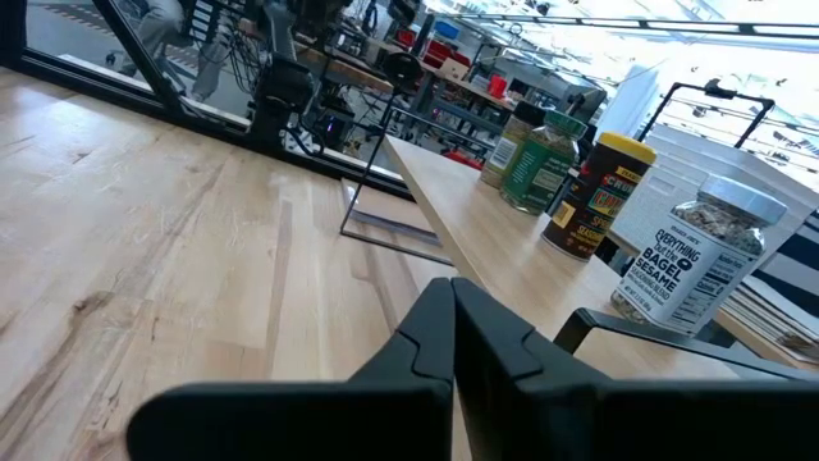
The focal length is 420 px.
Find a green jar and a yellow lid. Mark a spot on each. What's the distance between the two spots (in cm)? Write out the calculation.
Green jar: at (547, 158), depth ≈ 43.4 cm
Yellow lid: at (623, 145), depth ≈ 34.9 cm
Offset in the image plane ≈ 3.7 cm
Depth offset = 43.4 - 34.9 = 8.5 cm
Distance = √(offset in the image plane² + depth offset²) = √(3.7² + 8.5²) = 9.3 cm
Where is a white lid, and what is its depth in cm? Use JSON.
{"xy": [740, 196], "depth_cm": 24.6}
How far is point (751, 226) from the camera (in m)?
0.249
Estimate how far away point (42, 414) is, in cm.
22.0
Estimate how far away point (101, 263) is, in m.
0.334
